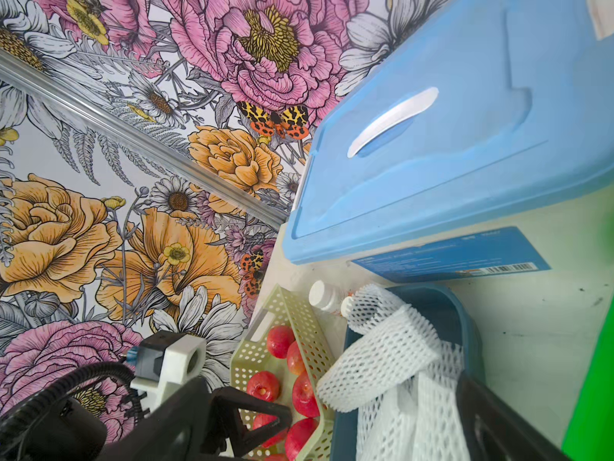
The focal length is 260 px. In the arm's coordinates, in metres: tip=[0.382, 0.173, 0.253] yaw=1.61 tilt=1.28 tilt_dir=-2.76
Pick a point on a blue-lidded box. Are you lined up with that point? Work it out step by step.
Blue-lidded box: at (489, 120)
Where the gripper would land if it went straight down: (432, 407)
Error right in the image ≈ 0.080 m
Error up in the image ≈ 0.147 m
Image right, in the arm's axes = (cos(yaw), sin(yaw)) = (cos(1.61), sin(1.61)) = (-0.039, 0.999)
Image up, in the arm's axes = (-sin(yaw), cos(yaw)) = (-0.999, -0.039)
Move = error right * image right + error up * image up = 0.080 * (-0.039, 0.999) + 0.147 * (-0.999, -0.039) = (-0.150, 0.074) m
Goal = tip + move = (0.382, 0.173) + (-0.150, 0.074) = (0.232, 0.247) m
Length of the move = sqrt((-0.150)^2 + 0.074^2) = 0.167 m
Lined up (within 0.02 m)? 0.167 >= 0.02, so no
